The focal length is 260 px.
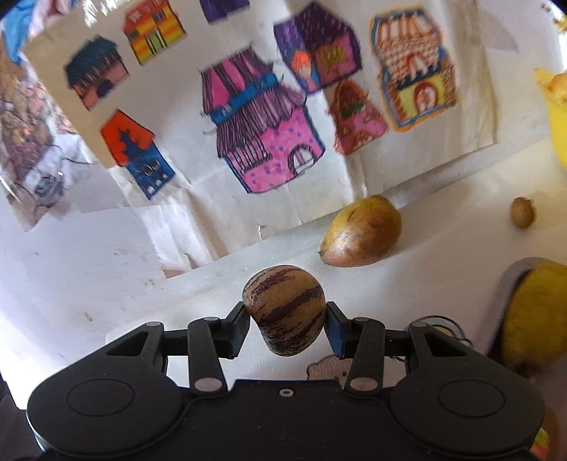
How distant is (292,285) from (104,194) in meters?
0.199

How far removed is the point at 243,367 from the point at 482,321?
0.182m

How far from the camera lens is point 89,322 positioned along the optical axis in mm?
301

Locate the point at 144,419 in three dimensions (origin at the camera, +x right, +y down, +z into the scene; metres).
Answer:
(-0.029, 0.035, 0.039)

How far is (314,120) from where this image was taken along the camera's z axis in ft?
0.598

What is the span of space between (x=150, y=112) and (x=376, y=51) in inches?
6.97

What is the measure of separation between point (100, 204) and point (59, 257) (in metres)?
0.111

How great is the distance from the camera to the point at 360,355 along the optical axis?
70mm

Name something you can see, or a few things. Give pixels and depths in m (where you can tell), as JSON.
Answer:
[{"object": "striped melon", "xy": [284, 309], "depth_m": 0.116}, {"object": "small brown fruit", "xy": [522, 212]}]

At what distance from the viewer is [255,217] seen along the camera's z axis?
0.733 feet

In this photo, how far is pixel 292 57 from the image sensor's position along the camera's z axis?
0.153 meters

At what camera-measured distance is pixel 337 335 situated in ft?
0.342

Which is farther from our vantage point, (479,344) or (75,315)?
(75,315)

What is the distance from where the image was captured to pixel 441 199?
0.756 feet

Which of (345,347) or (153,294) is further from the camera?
(153,294)

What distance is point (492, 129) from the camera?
0.669 ft

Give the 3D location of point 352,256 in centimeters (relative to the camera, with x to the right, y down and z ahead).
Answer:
(5.1, 0.9, 20.0)

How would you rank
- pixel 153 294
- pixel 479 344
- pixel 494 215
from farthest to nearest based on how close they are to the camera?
pixel 153 294
pixel 494 215
pixel 479 344
